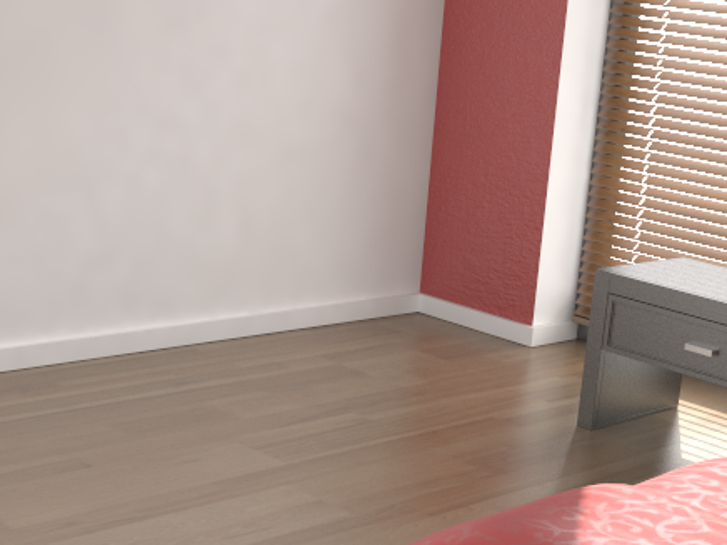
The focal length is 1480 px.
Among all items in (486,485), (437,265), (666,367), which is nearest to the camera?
(486,485)

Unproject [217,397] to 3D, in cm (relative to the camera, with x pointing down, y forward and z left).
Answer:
(32, 386, 37)

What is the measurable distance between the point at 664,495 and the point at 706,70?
2.27 metres

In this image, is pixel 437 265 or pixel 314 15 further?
pixel 437 265

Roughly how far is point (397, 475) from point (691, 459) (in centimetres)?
79

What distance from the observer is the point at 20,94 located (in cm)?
385

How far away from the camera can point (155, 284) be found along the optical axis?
13.9 ft

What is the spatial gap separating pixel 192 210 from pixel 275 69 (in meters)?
0.48

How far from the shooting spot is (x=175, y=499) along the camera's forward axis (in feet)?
10.3

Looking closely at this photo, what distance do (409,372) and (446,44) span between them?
117 centimetres

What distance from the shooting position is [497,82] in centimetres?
466

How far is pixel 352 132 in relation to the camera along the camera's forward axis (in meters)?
4.64

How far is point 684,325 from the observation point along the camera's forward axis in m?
3.58

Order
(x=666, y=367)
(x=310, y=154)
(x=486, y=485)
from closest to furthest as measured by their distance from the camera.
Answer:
(x=486, y=485), (x=666, y=367), (x=310, y=154)

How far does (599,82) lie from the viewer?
4620 mm

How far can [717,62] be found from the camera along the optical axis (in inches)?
168

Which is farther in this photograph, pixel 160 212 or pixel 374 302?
pixel 374 302

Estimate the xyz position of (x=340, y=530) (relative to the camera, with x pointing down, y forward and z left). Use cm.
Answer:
(53, 301, 5)

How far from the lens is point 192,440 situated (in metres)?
3.51

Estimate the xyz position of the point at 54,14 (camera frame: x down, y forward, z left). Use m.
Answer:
(-0.63, 3.87, 0.75)

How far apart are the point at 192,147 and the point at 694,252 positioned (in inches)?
58.5

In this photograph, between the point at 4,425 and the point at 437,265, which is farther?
the point at 437,265

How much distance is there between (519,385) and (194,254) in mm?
994
